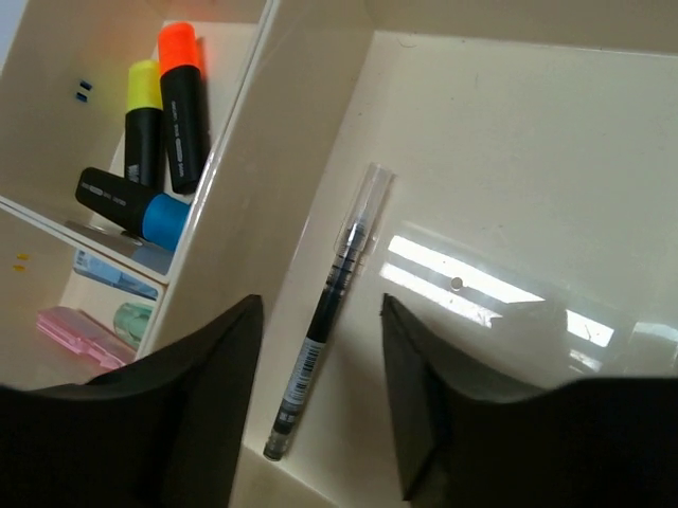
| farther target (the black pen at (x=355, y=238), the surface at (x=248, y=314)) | The black pen at (x=355, y=238) |
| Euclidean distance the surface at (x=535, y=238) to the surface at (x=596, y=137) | 4.5 cm |
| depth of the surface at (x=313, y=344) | 18.6 cm |
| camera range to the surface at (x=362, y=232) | 19.0 cm |
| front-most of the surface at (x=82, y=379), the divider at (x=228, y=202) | The divider at (x=228, y=202) |
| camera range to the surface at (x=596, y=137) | 15.9 cm |
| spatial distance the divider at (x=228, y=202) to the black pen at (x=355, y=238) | 6.1 cm |
